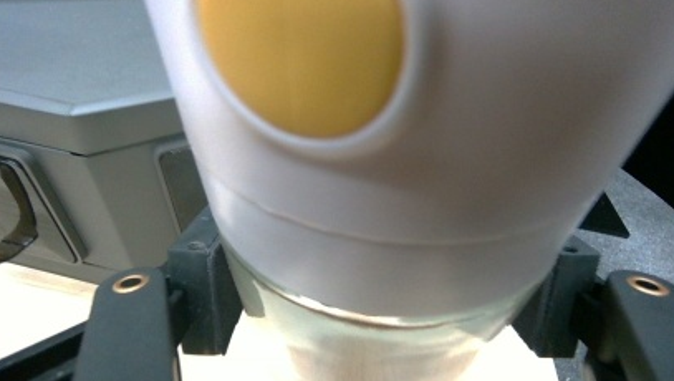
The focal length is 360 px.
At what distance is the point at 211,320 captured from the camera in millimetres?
74

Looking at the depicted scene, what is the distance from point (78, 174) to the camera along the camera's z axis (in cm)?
15.7

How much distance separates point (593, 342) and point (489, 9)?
6.8 centimetres

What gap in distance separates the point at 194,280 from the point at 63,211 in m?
0.149

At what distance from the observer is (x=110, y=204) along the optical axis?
6.49 inches

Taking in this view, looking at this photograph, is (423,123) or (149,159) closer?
(423,123)

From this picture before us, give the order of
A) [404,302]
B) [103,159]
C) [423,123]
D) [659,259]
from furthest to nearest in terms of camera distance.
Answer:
[659,259] → [103,159] → [404,302] → [423,123]

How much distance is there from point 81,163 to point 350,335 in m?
0.146

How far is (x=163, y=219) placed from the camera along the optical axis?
178 millimetres

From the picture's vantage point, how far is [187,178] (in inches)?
6.74

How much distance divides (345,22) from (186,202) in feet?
0.532

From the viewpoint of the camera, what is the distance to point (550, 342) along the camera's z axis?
77 millimetres

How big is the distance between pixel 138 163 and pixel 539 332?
6.34 inches

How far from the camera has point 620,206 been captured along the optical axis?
1248 millimetres

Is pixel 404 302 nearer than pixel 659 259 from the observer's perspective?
Yes

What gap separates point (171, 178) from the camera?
0.167 meters

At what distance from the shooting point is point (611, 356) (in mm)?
64

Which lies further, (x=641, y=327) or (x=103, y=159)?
(x=103, y=159)

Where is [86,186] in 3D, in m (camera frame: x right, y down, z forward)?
(-0.113, -0.002, 0.160)

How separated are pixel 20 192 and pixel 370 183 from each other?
0.639ft

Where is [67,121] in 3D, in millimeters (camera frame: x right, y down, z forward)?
(-109, -28, 143)

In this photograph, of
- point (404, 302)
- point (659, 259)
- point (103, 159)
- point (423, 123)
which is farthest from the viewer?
point (659, 259)

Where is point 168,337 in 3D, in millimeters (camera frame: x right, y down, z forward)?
(-25, 22, 54)
